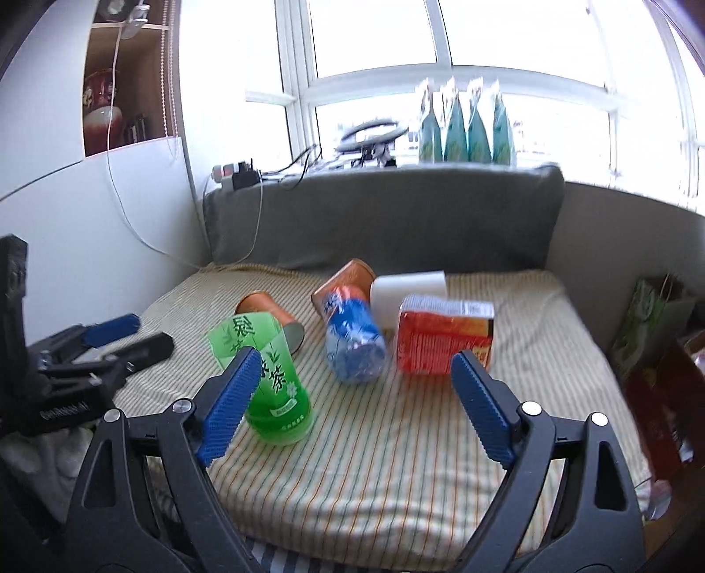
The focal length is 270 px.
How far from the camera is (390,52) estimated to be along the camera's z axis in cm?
91.8

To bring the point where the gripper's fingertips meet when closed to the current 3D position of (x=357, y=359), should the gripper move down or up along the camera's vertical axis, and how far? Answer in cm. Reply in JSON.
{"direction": "down", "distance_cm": 4.3}

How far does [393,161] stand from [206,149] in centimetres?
55.5

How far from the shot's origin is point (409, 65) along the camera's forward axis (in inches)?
35.89

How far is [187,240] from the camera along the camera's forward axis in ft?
2.112

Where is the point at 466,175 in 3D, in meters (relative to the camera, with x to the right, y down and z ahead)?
(0.199, -0.182, 0.427)

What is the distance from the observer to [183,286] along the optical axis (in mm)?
571

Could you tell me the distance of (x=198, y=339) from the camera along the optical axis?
385 millimetres

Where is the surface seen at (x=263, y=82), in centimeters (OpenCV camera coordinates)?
(-40.4, -87.7, 93.3)

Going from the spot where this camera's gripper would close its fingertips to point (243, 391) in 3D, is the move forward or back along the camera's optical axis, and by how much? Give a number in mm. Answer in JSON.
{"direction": "back", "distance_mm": 39}

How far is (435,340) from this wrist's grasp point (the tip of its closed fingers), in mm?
130

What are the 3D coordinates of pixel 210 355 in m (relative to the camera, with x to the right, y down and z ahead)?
(-0.209, 0.112, 0.344)

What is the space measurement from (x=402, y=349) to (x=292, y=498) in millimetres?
167

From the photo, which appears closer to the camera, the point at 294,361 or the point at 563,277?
the point at 294,361

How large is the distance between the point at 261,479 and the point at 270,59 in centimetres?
146.0

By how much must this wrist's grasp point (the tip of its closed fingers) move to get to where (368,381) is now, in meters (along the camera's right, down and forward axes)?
(0.014, 0.074, 0.149)

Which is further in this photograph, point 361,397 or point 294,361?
point 294,361

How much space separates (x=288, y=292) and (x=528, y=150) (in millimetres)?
1211

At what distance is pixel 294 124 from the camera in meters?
1.150

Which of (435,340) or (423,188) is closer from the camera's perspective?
(435,340)

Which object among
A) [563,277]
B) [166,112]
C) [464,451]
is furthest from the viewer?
[166,112]

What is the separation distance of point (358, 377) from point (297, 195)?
15.77 inches

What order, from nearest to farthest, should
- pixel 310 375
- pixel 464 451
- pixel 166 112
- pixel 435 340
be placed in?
1. pixel 464 451
2. pixel 435 340
3. pixel 310 375
4. pixel 166 112

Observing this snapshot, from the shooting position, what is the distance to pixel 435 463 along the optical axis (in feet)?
0.585

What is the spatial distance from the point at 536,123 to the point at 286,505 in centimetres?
145.6

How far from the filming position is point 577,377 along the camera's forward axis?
0.206 meters

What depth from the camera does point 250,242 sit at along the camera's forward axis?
61.8 centimetres
